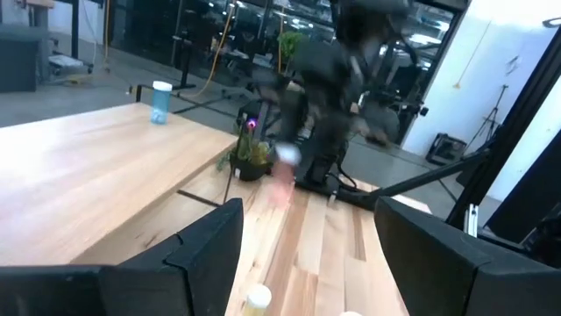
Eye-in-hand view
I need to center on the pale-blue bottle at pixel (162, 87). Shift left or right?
left
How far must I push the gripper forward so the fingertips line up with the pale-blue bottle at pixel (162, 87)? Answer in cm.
34.9 cm
